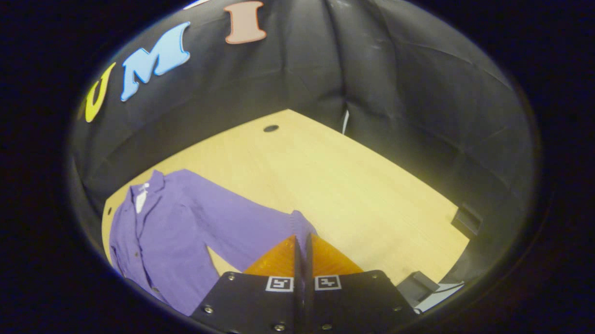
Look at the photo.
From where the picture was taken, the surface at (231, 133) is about 20 inches away.
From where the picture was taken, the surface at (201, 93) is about 16 inches away.
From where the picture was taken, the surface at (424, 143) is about 17 inches away.
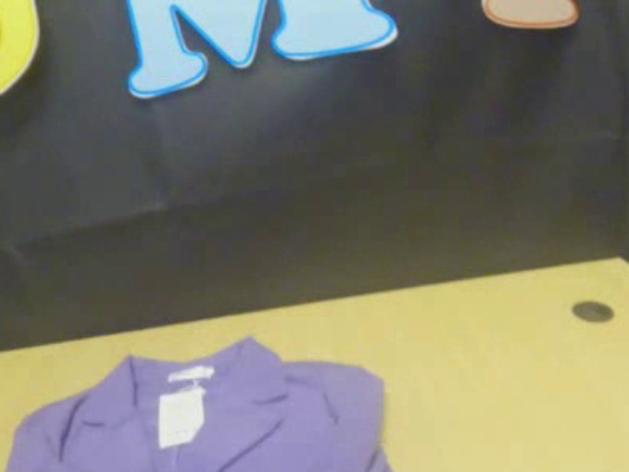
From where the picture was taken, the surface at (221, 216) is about 27 inches away.
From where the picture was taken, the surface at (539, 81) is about 24 inches away.
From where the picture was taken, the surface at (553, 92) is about 24 inches away.
